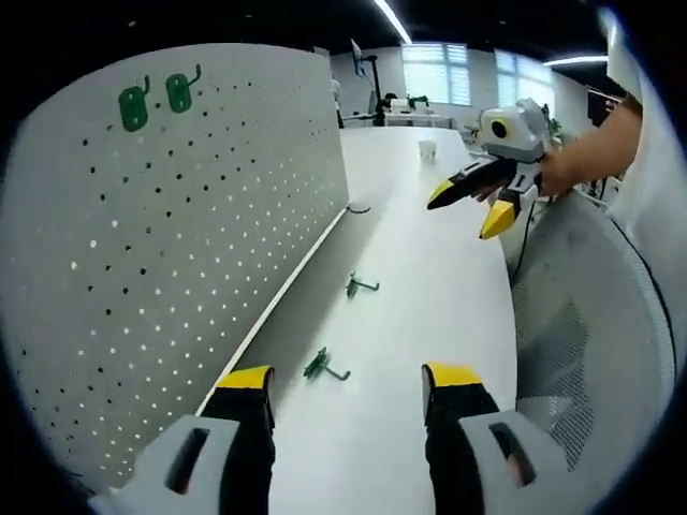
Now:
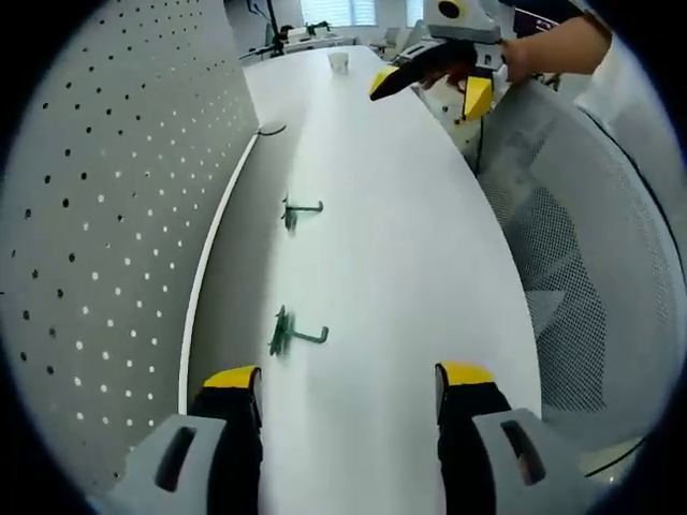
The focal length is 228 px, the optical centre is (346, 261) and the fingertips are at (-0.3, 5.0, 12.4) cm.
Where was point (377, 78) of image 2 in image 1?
[436, 189]
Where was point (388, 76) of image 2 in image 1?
[444, 190]
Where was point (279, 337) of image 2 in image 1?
[315, 366]
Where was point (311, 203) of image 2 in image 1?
[371, 282]
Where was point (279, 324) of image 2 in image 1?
[318, 358]
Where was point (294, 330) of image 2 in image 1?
[327, 365]
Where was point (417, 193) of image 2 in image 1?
[453, 291]
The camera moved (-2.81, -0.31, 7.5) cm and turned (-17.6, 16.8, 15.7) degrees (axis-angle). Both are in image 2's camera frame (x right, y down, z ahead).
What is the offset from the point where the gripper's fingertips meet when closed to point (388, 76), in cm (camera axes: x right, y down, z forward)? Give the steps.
In image 1: (444, 190)
Lens distortion: large, but it mostly cancels out here
With the camera's turn undone = (444, 190) rotated by (17.6, -16.8, -15.7) degrees = (347, 93)
Shift in x = 347 − 388 = -41 px
Pixels from centre = 347 − 346 = 1 px
Depth = (focal length × move right − pixels from centre × move ahead) ÷ shift = (228 × (-2.81) − 1 × 7.5) ÷ (-41) = (-640.68 − 7.5) ÷ (-41) = -648.18 ÷ (-41) = 15.8 cm
Right of the camera ≈ 3.9 cm
Down from the camera ≈ -17.3 cm
Offset = (right, down, depth) − fingertips = (3.9, -17.3, 15.8) − (-0.3, 5.0, 12.4) = (4.2, -22.3, 3.4) cm
Would the fingertips close on that exact spot? no
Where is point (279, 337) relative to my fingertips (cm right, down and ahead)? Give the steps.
In image 1: (315, 366)
Lens distortion: too large to triangulate
Depth by eye ≈ 18.0 cm
Right of the camera ≈ -5.7 cm
Down from the camera ≈ 6.4 cm
Offset = (right, down, depth) − fingertips = (-5.7, 6.4, 18.0) − (-0.3, 5.0, 12.4) = (-5.4, 1.4, 5.6) cm
Would the fingertips close on that exact spot? no
